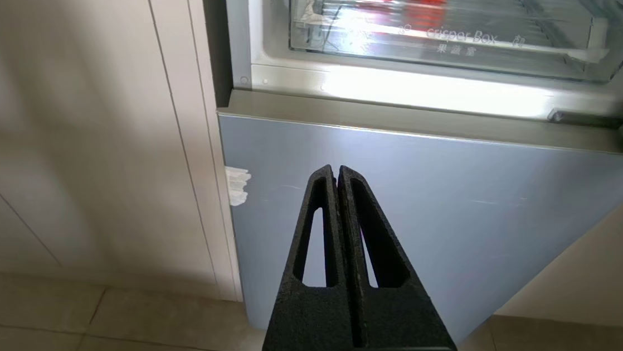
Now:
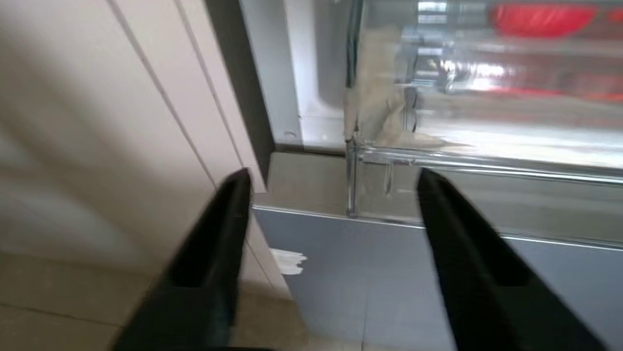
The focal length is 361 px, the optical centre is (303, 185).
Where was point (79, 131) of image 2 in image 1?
[86, 85]
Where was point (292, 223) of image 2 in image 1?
[243, 135]
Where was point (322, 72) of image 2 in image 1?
[265, 32]
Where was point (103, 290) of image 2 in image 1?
[42, 297]
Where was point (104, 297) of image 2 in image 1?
[42, 304]
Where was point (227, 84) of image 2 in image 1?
[205, 44]
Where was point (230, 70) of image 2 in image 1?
[208, 34]
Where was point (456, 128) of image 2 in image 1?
[342, 73]
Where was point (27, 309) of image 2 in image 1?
out of view
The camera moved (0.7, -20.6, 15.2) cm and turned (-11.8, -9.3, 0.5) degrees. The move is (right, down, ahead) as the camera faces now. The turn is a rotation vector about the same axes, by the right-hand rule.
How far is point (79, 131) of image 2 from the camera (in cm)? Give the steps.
Same point in image 1: (86, 85)
Lens distortion: small
With the camera's turn undone = (86, 85) rotated by (11.8, 9.3, -0.5) degrees = (145, 13)
Shift in y = 13 - 131 = -118 px
Pixels from centre = 13 - 185 = -172 px
Depth = (focal length · move down - pixels from centre · move ahead) / shift = (361 · (-20.6) - (-172) · 15.2) / (-118) = (-7436.6 - (-2614.4)) / (-118) = -4822.2 / (-118) = 40.9 cm
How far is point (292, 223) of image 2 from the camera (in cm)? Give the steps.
Same point in image 1: (243, 135)
Lens distortion: small
With the camera's turn undone = (243, 135) rotated by (11.8, 9.3, -0.5) degrees = (300, 57)
Shift in y = 57 - 223 = -166 px
Pixels from centre = 57 - 185 = -128 px
Depth = (focal length · move down - pixels from centre · move ahead) / shift = (361 · (-20.6) - (-128) · 15.2) / (-166) = (-7436.6 - (-1945.6)) / (-166) = -5491 / (-166) = 33.1 cm
